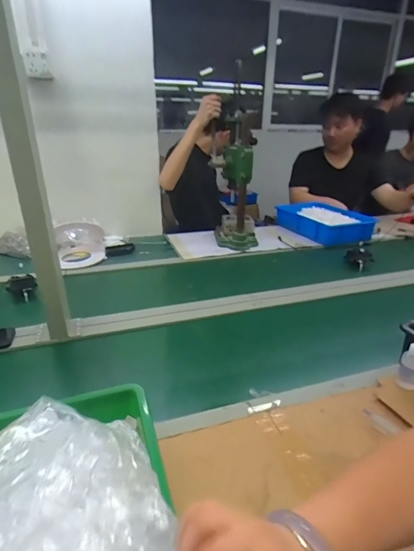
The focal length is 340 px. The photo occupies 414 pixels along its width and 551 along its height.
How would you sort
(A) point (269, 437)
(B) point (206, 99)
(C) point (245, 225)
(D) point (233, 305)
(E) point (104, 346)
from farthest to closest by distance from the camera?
(C) point (245, 225) > (B) point (206, 99) > (D) point (233, 305) > (E) point (104, 346) > (A) point (269, 437)

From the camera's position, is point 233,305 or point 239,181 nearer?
point 233,305

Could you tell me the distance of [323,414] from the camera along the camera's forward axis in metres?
0.58

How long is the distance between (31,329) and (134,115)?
898 millimetres

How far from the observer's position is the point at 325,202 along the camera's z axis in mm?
1579

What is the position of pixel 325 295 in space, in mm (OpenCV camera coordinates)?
(339, 57, 973)

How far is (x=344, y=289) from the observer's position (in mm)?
1002

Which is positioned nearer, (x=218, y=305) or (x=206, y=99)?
(x=218, y=305)

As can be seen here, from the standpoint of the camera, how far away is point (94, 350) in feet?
2.61

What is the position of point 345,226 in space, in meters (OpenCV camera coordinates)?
(0.545, -0.192, 1.331)

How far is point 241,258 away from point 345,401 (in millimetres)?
674

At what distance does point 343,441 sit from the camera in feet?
1.75

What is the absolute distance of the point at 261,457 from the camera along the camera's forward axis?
1.652 ft

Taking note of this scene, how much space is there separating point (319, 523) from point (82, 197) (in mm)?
1456

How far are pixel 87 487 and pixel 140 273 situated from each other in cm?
91.0

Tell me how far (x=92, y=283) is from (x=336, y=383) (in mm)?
807

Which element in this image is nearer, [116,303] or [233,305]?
[233,305]

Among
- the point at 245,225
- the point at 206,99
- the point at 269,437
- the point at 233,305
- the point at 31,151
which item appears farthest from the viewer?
the point at 245,225

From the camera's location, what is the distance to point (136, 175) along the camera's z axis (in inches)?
56.19

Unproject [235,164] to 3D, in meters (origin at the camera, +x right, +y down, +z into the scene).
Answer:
(0.099, -0.383, 1.168)

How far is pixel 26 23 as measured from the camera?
1004mm

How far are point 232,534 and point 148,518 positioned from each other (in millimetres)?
83

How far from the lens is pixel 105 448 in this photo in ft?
1.09
